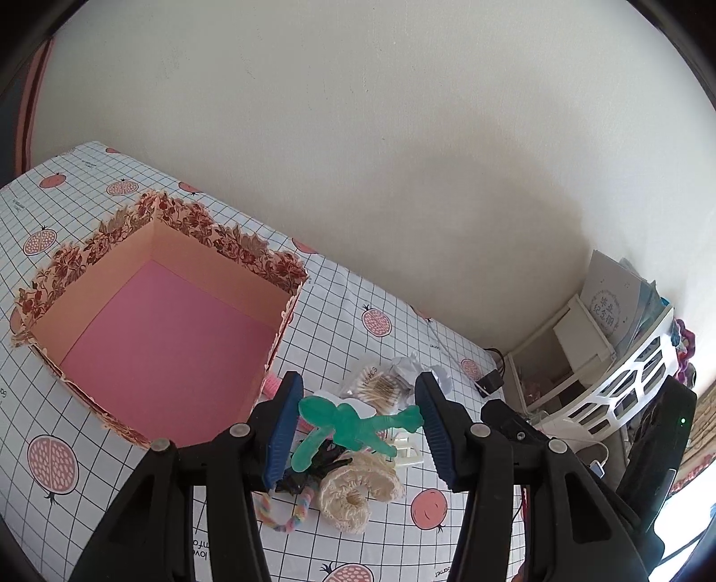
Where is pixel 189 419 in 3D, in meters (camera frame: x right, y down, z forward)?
(-0.170, 0.113, 0.226)

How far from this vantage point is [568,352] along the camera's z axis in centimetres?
53.8

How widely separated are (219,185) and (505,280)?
71.4 centimetres

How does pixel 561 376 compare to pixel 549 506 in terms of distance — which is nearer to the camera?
pixel 549 506

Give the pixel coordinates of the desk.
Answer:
(53, 403)

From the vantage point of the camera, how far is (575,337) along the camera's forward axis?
530mm

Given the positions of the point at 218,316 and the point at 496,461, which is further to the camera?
the point at 218,316

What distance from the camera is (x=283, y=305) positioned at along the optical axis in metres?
0.33

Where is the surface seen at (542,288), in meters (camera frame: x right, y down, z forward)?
(0.482, -0.050, 0.597)

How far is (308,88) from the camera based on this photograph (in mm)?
392

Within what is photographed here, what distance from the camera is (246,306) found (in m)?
0.34

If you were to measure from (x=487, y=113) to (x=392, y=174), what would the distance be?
23.5 cm

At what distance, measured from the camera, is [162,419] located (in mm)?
207

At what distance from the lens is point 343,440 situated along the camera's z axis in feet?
0.35

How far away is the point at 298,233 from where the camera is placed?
1.932ft

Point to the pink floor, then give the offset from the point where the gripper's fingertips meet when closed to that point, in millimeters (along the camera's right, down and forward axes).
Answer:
(161, 344), offset (-222, 7, 124)

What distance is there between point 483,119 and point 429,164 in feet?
0.49

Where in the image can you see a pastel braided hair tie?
(286, 514)

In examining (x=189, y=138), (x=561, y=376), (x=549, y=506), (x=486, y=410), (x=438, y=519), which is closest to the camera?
(x=549, y=506)

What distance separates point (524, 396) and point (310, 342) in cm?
59.6
